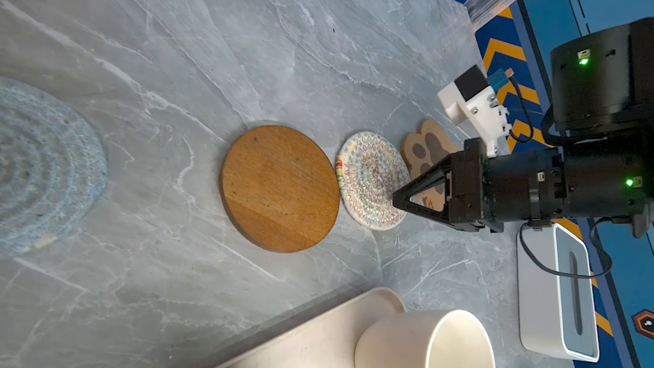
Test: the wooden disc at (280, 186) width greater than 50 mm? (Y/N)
Y

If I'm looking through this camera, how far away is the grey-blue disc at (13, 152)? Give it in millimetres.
Estimated at 187 mm.

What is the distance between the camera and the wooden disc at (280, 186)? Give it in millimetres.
About 279 mm from the camera.

